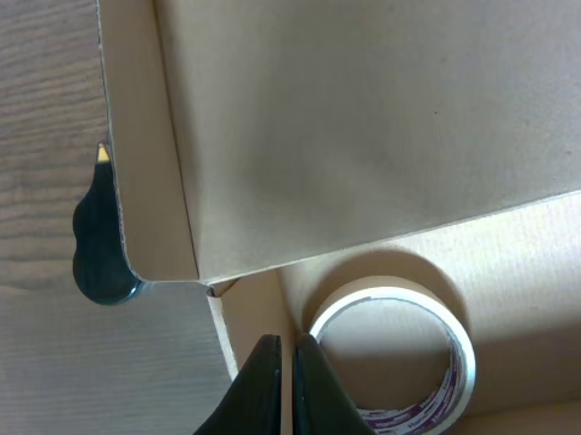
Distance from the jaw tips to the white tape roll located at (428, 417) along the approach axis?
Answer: 7.7 cm
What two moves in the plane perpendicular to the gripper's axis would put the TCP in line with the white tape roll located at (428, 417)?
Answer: 8.2 cm right, 12.5 cm down
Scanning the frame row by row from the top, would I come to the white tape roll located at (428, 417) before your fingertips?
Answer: no
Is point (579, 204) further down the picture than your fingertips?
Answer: no
